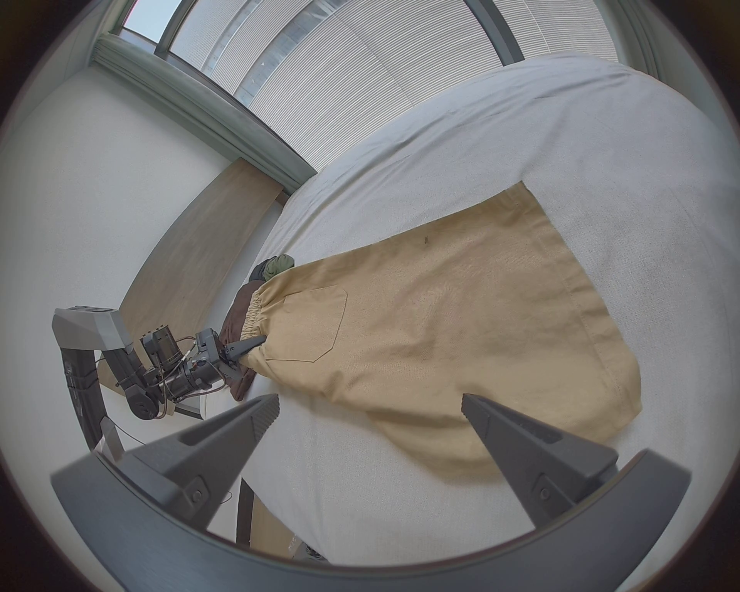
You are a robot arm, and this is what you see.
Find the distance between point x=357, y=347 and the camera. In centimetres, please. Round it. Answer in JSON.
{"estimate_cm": 23}
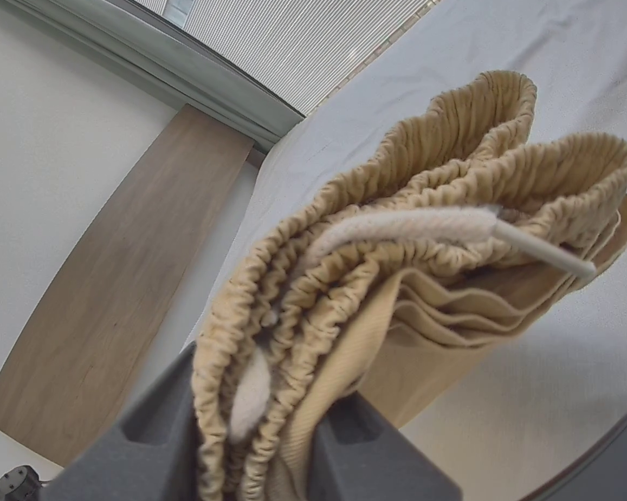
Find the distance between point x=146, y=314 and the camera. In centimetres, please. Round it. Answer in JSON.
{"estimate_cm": 83}
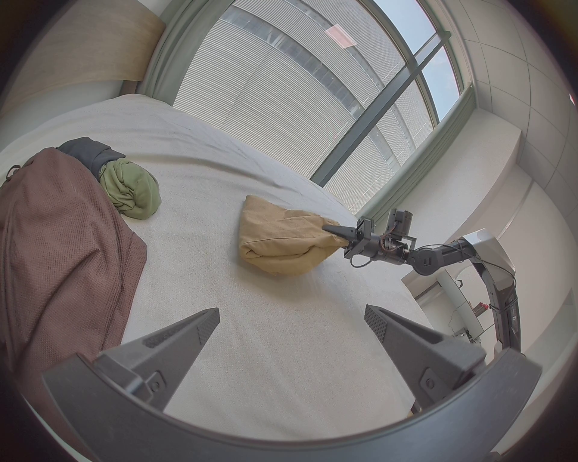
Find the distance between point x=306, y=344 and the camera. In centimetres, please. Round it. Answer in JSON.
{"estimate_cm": 22}
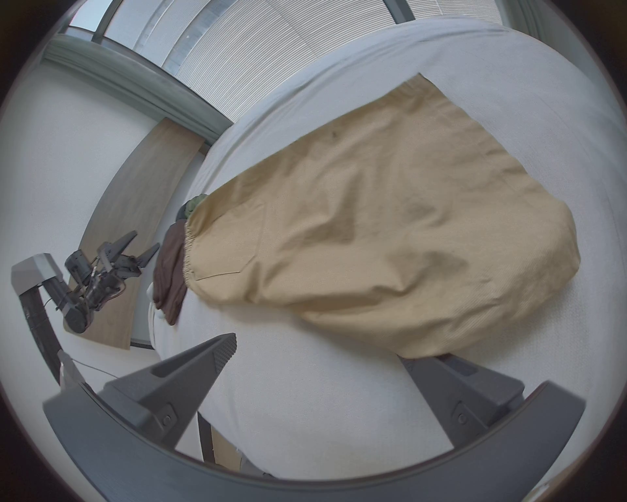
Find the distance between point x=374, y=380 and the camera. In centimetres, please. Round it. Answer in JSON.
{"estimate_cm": 10}
